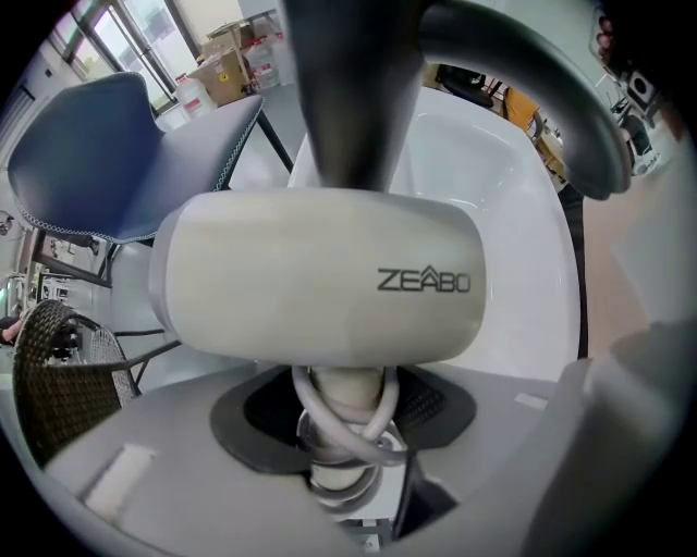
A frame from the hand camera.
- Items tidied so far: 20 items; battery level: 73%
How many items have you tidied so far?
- 20 items
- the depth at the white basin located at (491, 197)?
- 0.166 meters
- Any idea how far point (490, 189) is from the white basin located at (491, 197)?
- 0.013 meters
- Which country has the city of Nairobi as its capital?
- Kenya
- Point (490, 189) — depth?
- 0.167 meters
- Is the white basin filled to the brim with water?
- No, the basin isn't filled to the brim.
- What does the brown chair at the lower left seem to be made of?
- Woven wicker or rattan
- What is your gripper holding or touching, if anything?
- It seems to be holding a pale hair dryer with a dark handle and nozzle.
